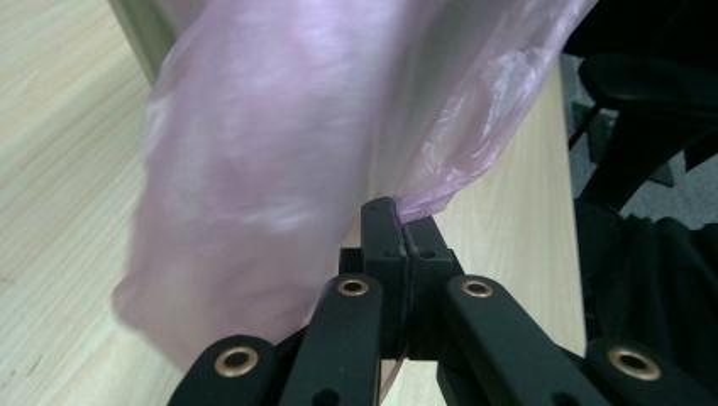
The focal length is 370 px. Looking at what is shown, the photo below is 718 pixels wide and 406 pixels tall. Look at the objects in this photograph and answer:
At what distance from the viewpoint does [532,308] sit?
22.9 cm

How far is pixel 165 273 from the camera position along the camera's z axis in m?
0.20

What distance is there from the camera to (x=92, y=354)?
0.18 metres

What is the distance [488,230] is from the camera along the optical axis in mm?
259

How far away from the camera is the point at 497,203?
274 millimetres

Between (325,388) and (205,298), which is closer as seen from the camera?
(325,388)

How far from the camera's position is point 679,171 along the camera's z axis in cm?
134.1

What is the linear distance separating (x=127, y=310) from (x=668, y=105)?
536mm

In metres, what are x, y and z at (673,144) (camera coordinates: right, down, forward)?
(0.404, -0.076, 0.469)

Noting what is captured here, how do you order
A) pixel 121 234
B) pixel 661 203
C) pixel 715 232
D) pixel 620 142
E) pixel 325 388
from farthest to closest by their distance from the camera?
pixel 661 203 → pixel 620 142 → pixel 715 232 → pixel 121 234 → pixel 325 388

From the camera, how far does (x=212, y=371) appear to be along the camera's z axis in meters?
0.05

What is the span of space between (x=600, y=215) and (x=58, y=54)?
0.56m

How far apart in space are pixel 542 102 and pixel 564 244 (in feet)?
0.53

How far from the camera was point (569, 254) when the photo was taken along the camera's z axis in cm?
25.6

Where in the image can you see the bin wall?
(148, 32)

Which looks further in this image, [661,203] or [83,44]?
[661,203]

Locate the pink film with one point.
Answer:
(280, 153)

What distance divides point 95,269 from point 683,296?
0.42m

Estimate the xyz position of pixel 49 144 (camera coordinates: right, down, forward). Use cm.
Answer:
(-21.0, -4.0, 24.7)
